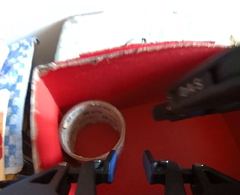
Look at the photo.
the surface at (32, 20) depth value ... 48.5 centimetres.
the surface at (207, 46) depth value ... 20.6 centimetres.
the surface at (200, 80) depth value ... 9.9 centimetres.
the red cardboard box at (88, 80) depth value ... 21.8 centimetres.
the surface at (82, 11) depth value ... 50.4 centimetres.
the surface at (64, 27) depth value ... 50.4 centimetres.
